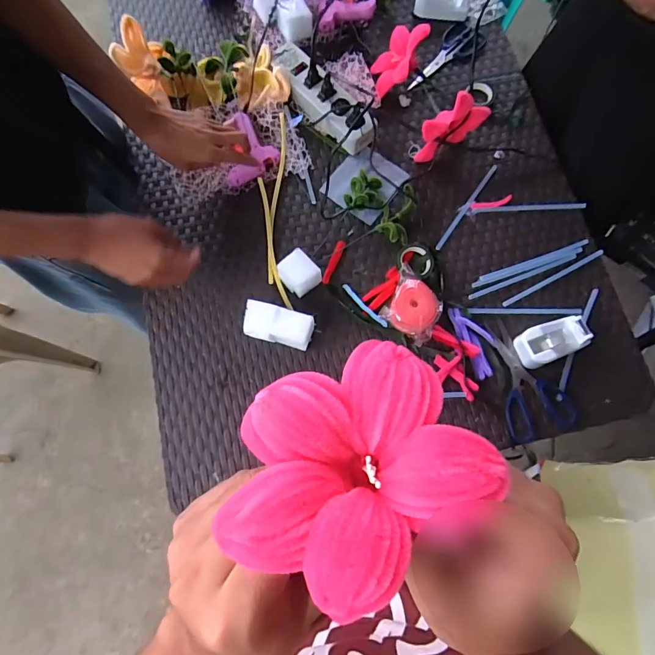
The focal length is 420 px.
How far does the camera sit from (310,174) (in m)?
0.72

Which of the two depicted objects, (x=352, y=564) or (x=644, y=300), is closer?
(x=352, y=564)

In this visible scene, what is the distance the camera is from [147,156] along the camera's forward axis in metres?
0.74

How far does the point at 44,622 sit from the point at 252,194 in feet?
4.76

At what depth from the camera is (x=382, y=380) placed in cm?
17.2

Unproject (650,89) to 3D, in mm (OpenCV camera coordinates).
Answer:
(587, -433, 767)

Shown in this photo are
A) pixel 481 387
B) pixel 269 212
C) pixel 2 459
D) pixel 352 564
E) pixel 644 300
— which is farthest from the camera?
pixel 644 300

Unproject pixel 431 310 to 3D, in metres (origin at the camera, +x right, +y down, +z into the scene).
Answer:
(0.150, -0.025, 0.612)

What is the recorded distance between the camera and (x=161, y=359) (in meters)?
0.65

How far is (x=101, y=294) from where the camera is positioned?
2.279 ft

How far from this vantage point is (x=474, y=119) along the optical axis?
0.69 meters

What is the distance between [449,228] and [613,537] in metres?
0.75

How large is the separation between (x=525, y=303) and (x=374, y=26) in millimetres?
606

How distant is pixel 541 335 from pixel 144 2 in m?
0.97

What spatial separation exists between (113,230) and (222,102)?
36.7 cm

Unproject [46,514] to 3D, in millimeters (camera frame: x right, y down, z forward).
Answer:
(-856, 571, 1286)

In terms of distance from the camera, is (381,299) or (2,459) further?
(2,459)

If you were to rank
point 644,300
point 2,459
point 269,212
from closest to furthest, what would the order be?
1. point 269,212
2. point 2,459
3. point 644,300

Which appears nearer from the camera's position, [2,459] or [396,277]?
[396,277]

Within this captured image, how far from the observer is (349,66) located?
0.74 metres

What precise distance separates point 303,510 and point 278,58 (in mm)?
804

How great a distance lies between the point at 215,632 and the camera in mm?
159

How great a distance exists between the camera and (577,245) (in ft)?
2.25
